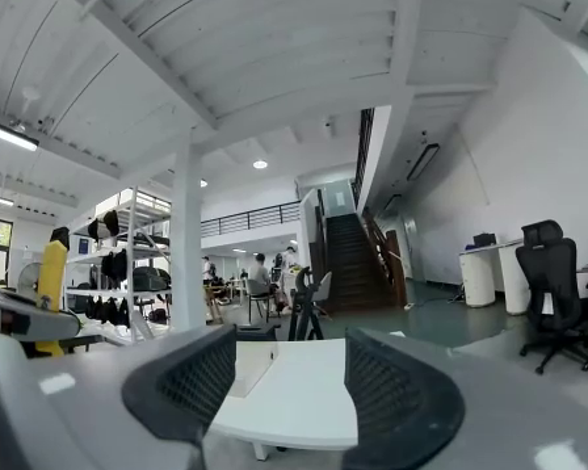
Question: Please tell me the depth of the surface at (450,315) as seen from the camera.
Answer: around 201 cm

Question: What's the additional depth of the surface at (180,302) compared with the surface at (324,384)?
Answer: around 120 cm

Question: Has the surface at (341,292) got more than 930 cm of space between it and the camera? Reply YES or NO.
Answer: NO

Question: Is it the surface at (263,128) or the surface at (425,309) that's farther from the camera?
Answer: the surface at (425,309)

